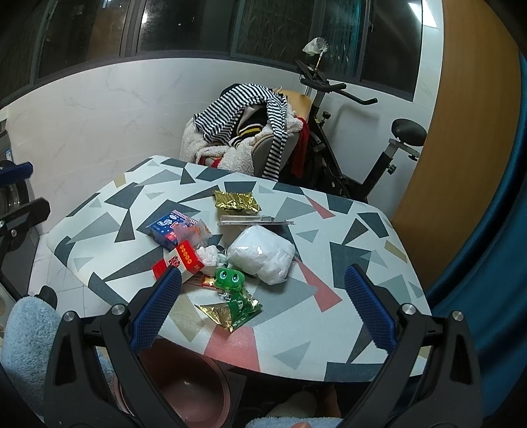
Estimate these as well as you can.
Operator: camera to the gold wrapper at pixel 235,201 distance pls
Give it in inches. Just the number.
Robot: 21
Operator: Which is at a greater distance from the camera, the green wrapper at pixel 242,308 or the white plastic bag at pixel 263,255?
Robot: white plastic bag
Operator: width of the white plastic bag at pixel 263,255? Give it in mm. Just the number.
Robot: 109
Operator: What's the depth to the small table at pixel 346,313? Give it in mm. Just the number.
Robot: 314
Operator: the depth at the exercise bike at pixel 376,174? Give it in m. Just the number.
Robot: 0.93
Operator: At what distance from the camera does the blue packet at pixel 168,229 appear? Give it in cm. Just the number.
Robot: 38
